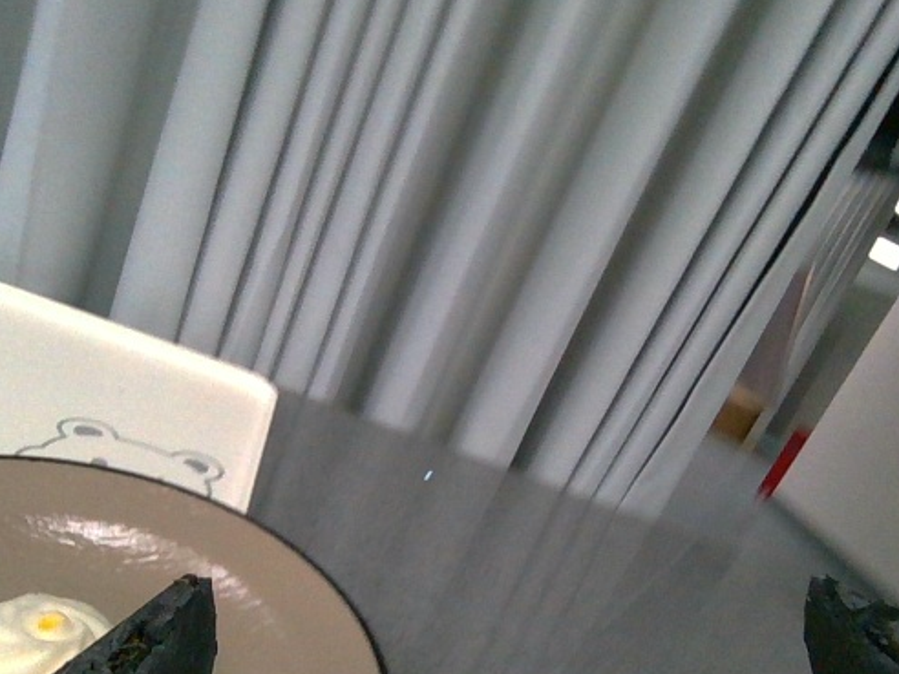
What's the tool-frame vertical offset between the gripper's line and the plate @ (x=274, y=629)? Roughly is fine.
149 mm down in the tool frame.
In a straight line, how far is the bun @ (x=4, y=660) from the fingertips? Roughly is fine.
The gap is 176 mm.
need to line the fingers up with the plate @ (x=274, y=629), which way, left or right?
Left for the plate @ (x=274, y=629).
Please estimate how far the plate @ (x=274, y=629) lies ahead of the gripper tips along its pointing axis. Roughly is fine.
Still 144 mm.
